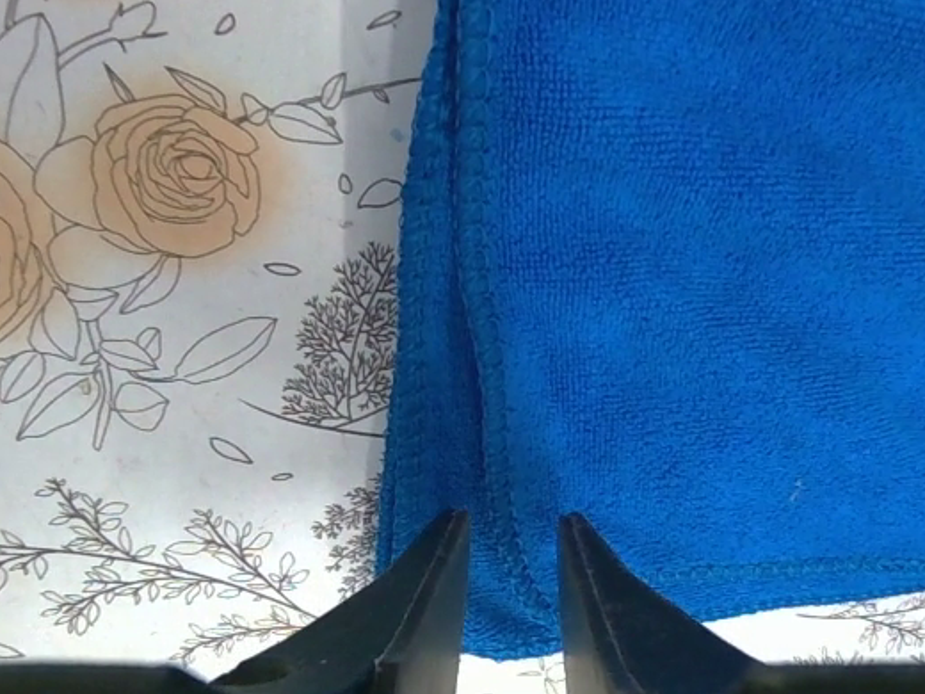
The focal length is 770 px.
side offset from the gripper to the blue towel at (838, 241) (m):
0.068 to the right
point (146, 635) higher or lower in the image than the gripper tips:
lower
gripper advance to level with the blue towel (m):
0.051
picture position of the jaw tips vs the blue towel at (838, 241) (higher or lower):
lower
